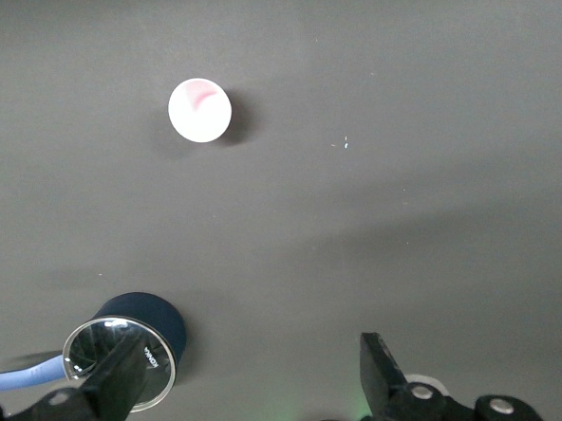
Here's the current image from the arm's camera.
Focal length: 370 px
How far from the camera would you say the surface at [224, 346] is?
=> Approximately 0.637m
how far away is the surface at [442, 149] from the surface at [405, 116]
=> Approximately 0.075m
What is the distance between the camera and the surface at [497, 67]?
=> Approximately 0.507m
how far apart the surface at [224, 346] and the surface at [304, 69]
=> Approximately 0.470m
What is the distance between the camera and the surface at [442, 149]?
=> Approximately 0.539m
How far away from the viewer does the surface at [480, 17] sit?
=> Approximately 0.491m
